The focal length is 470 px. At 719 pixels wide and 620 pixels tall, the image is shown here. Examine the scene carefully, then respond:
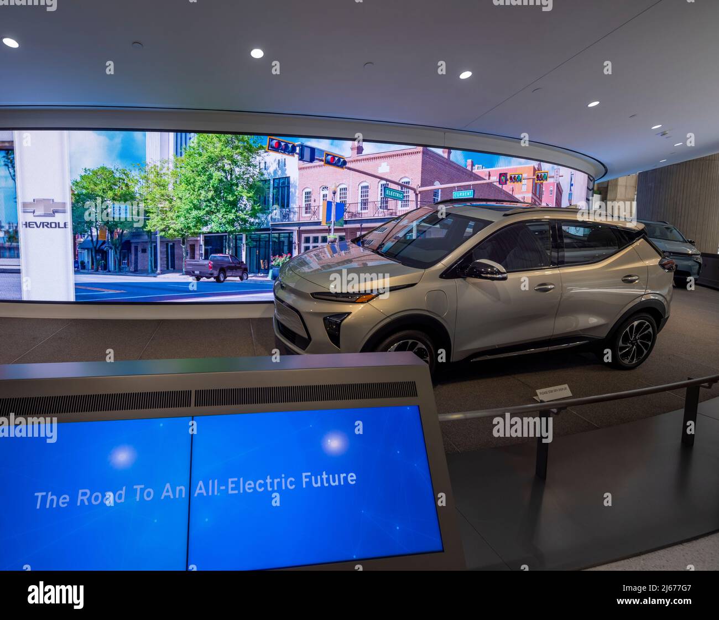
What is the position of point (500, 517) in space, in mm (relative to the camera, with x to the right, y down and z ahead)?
(764, 1120, 2564)

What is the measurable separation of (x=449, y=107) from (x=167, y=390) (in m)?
6.35

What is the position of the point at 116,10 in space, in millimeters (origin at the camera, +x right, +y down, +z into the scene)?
(-1973, -2436, 3857)

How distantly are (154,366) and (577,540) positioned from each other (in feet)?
7.29

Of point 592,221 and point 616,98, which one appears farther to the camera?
point 616,98

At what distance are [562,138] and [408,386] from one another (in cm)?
849

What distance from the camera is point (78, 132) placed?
7.21 meters

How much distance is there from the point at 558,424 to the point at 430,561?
9.86ft

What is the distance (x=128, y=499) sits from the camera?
3.94 ft

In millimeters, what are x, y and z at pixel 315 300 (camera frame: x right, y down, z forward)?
(-379, -83, 4082)

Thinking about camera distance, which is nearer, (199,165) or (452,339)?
(452,339)

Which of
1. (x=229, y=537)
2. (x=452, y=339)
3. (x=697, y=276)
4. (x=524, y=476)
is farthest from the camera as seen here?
(x=697, y=276)

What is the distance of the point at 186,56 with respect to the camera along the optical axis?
478 cm

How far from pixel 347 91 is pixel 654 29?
3.27 meters

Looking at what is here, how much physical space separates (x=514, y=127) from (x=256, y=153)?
4.21m

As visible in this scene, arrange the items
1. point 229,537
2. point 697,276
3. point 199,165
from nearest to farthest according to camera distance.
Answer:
point 229,537, point 199,165, point 697,276

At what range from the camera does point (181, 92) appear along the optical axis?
5.99 m

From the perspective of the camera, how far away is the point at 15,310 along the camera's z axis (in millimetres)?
7469

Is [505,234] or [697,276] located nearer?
[505,234]

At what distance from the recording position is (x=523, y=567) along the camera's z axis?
2195 mm

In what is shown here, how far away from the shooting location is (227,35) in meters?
4.33

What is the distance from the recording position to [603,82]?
571cm

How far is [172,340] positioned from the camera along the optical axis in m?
6.24
